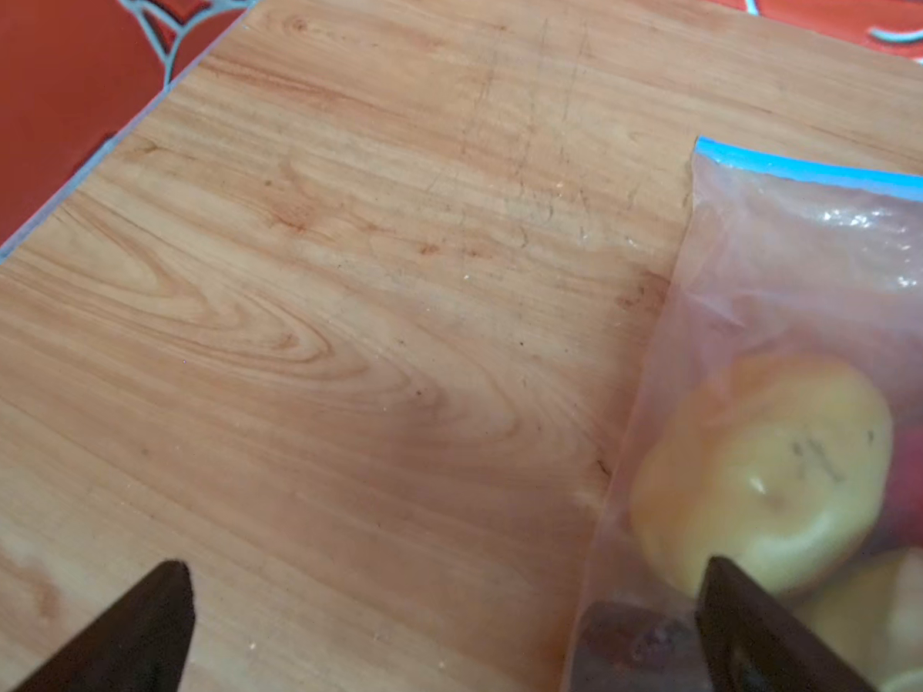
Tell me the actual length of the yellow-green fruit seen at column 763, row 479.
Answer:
The true length of the yellow-green fruit seen at column 763, row 479, not its pixel size, is 8.6 centimeters.
